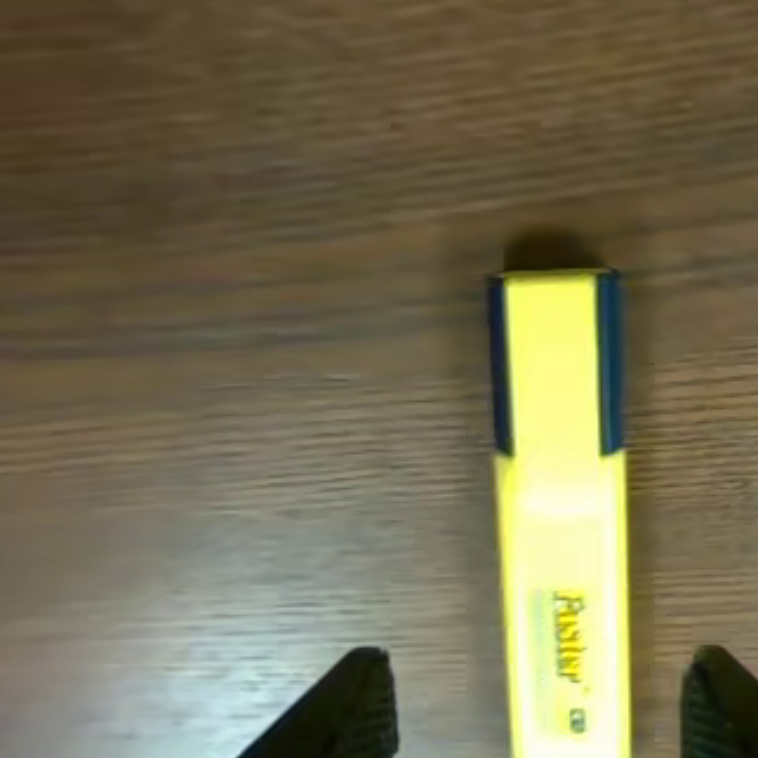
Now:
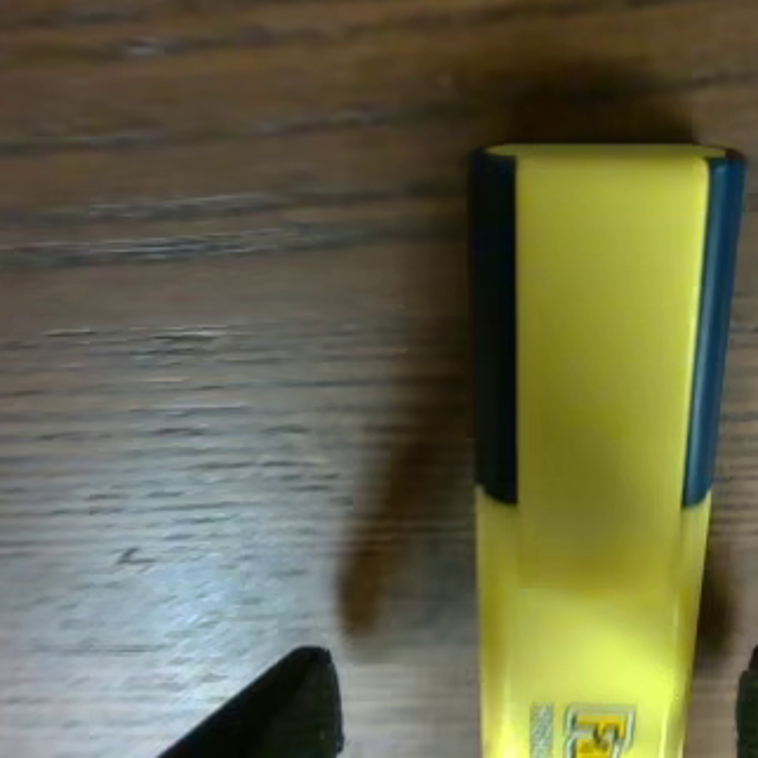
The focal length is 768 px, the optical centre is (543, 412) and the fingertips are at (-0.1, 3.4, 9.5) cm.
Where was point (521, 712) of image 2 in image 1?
[524, 596]
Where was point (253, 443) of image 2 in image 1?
[372, 438]
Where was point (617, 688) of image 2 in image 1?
[579, 573]
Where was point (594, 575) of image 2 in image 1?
[559, 499]
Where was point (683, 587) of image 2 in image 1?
[610, 504]
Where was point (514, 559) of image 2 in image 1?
[515, 489]
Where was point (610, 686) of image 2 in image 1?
[575, 571]
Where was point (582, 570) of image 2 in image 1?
[552, 499]
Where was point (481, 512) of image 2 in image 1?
[494, 461]
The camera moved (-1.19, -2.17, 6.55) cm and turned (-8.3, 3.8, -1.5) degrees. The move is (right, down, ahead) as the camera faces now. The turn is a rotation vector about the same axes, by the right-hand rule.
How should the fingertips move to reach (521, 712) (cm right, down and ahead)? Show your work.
Match in image 1: (524, 596)
Lens distortion: small
Corrected for the turn = (524, 596) rotated by (8.3, -3.8, 1.5) degrees = (471, 481)
Disparity in y = 481 - 712 = -231 px
Pixels from centre = 481 - 412 = 69 px
Depth = (focal length * move down - pixels from centre * move ahead) / disparity = (768 * (-2.17) - 69 * 6.55) / (-231) = (-1666.56 - 451.95) / (-231) = -2118.51 / (-231) = 9.2 cm
Right of the camera = (x - centre x) * depth / focal length = (521 - 543) * 9.2 / 768 = -0.3 cm
Down from the camera = (y - centre y) * depth / focal length = (712 - 412) * 9.2 / 768 = 3.6 cm
Offset = (right, down, depth) - fingertips = (-0.3, 3.6, 9.2) - (-0.1, 3.4, 9.5) = (-0.2, 0.2, -0.3) cm
Between the fingers? yes
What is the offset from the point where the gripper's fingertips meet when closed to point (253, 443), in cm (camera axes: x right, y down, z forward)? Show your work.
Match in image 1: (372, 438)
Lens distortion: small
Corrected for the turn = (372, 438) rotated by (8.3, -3.8, 1.5) degrees = (317, 321)
Disparity in y = 321 - 443 = -122 px
Pixels from centre = 321 - 412 = -91 px
Depth = (focal length * move down - pixels from centre * move ahead) / disparity = (768 * (-2.17) - (-91) * 6.55) / (-122) = (-1666.56 - (-596.05)) / (-122) = -1070.51 / (-122) = 8.8 cm
Right of the camera = (x - centre x) * depth / focal length = (253 - 543) * 8.8 / 768 = -3.3 cm
Down from the camera = (y - centre y) * depth / focal length = (443 - 412) * 8.8 / 768 = 0.4 cm
Offset = (right, down, depth) - fingertips = (-3.3, 0.4, 8.8) - (-0.1, 3.4, 9.5) = (-3.2, -3.0, -0.7) cm
Between the fingers? no
